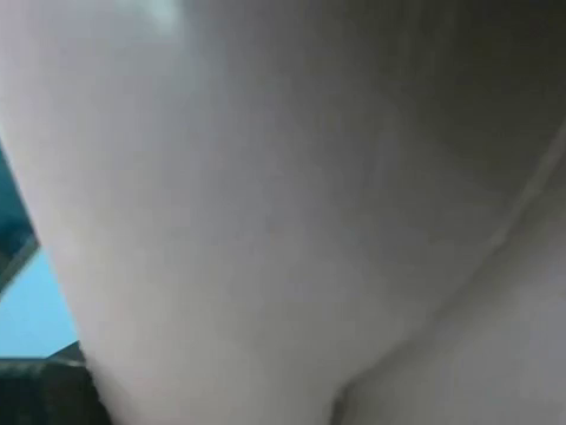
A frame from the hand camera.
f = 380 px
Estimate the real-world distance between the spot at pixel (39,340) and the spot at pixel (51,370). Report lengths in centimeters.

32.7

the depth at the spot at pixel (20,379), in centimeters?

3.2

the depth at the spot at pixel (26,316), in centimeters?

30.5

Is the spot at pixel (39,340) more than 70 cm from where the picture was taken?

no

